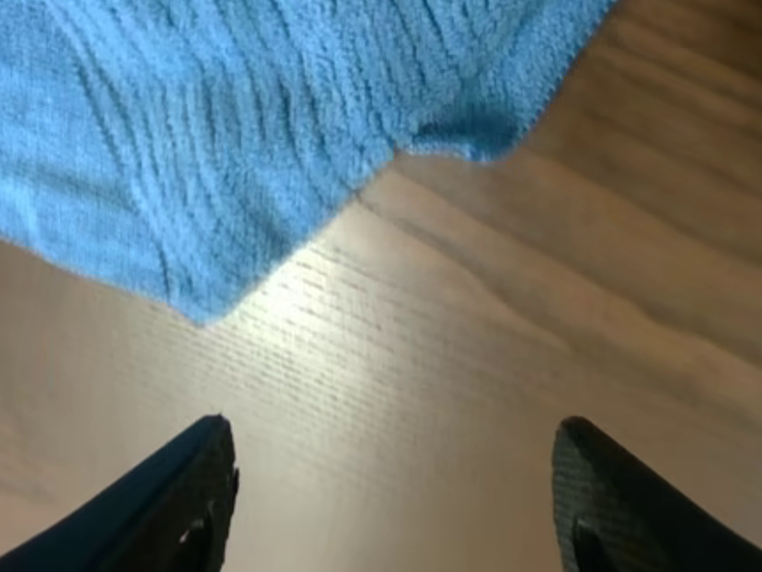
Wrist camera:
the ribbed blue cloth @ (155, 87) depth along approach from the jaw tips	3.8 inches
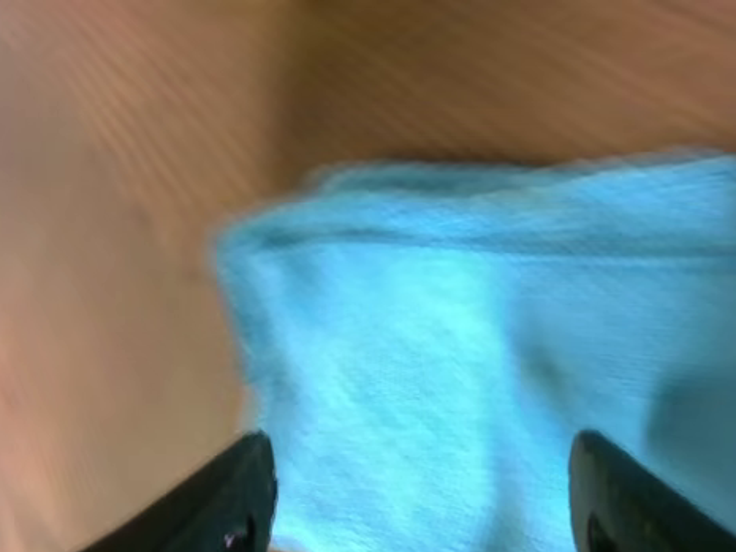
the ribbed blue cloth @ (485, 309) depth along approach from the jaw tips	2.5 inches
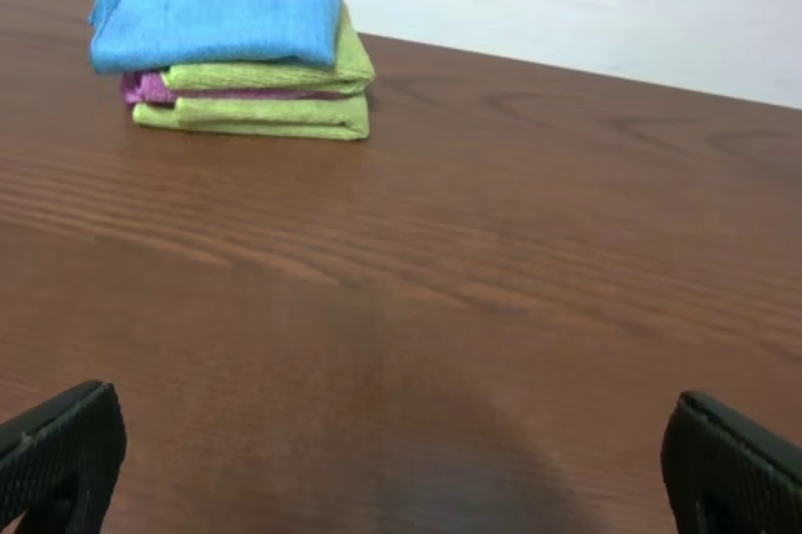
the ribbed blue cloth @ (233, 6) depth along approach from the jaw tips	13.9 inches
